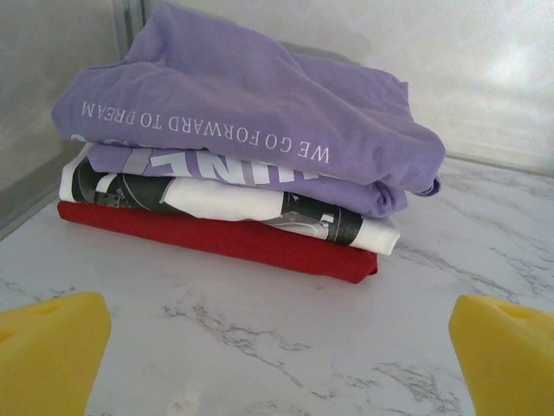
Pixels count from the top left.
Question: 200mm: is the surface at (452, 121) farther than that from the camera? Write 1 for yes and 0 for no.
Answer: 1

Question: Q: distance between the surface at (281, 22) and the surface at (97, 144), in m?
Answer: 0.292m

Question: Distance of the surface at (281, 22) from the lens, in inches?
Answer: 16.5in

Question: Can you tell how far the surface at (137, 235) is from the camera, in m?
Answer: 0.265m

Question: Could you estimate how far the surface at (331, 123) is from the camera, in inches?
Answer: 8.2in

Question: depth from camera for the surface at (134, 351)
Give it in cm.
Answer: 19.7cm

